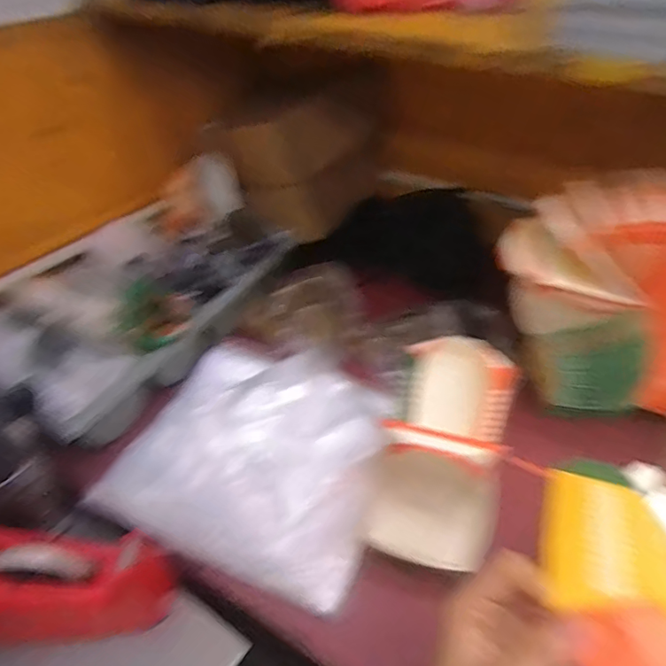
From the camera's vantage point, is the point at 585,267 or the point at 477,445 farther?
the point at 585,267

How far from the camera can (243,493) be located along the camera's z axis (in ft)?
1.962

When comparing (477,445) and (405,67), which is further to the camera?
(405,67)

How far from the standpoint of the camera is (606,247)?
49.3 centimetres

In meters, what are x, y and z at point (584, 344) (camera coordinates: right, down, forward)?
(0.287, 0.014, 0.577)

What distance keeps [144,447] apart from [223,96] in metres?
0.756

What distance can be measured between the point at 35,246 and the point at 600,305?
3.841ft

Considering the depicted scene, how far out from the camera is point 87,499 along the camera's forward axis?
1.938 feet

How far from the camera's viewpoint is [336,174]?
899 millimetres

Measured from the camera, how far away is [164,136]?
114.4 cm

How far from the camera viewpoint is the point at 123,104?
38.65 inches

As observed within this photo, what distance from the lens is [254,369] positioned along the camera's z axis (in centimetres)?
75.2

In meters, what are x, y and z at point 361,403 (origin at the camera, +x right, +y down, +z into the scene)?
(0.038, 0.094, 0.673)

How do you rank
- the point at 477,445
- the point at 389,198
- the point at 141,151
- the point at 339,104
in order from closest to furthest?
the point at 477,445
the point at 339,104
the point at 389,198
the point at 141,151

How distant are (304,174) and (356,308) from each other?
24.5cm

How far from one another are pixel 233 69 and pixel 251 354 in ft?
2.059

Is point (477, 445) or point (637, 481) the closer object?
point (477, 445)

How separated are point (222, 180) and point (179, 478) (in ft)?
1.634

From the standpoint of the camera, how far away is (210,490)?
60.1 centimetres

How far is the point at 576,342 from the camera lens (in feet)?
1.886

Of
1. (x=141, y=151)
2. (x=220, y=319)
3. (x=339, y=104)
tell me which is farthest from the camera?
(x=141, y=151)

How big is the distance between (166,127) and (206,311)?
1.980 feet

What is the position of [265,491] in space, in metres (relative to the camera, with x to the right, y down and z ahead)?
(-0.080, 0.189, 0.600)
